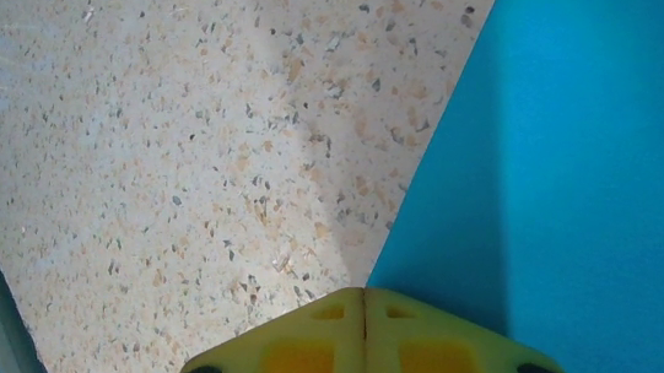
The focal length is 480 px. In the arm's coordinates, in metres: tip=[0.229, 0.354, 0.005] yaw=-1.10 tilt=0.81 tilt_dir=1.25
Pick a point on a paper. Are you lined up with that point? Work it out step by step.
Paper: pixel (616, 82)
Going straight down, the gripper lands at: (379, 310)
Gap right in the image ~ 0.046 m
Gap up in the image ~ 0.039 m
Image right, in the arm's axes = (cos(yaw), sin(yaw)) = (cos(-1.10), sin(-1.10)) = (0.454, -0.891)
Image up, in the arm's axes = (-sin(yaw), cos(yaw)) = (0.891, 0.454)
Move = gap right * image right + gap up * image up = 0.046 * (0.454, -0.891) + 0.039 * (0.891, 0.454) = (0.056, -0.023) m
New position = tip + move = (0.229, 0.354) + (0.056, -0.023) = (0.285, 0.331) m
Length of the move = sqrt(0.056**2 + (-0.023)**2) = 0.061 m
Lined up (within 0.02 m)? 0.061 >= 0.02, so no
